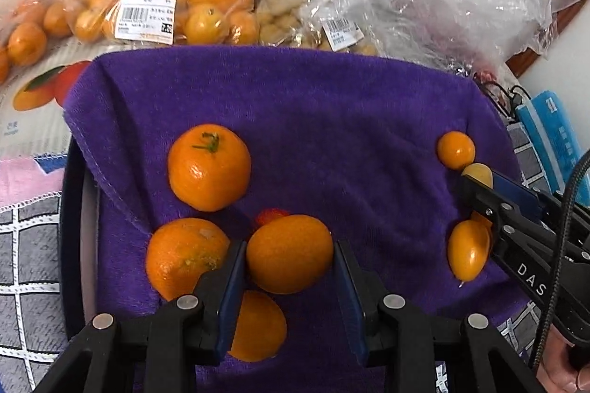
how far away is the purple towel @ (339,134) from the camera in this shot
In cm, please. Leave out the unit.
19.6
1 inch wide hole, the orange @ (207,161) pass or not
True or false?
false
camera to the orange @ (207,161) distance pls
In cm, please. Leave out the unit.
12.7
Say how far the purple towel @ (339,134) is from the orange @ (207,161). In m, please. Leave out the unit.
0.102
